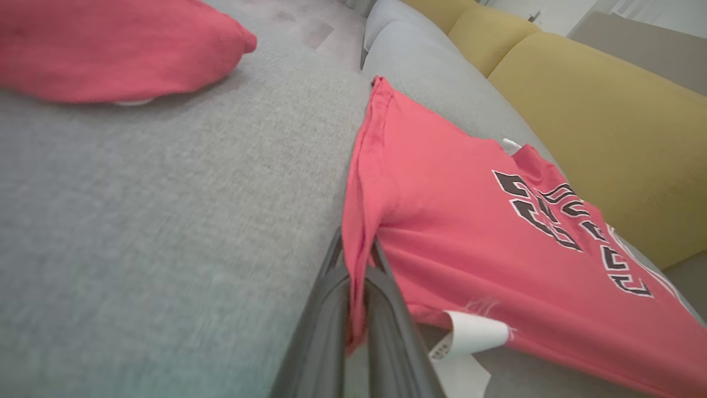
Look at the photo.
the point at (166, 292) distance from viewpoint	8.4 cm.
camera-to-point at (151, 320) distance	7.8 cm.
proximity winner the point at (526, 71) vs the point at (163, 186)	The point at (163, 186).
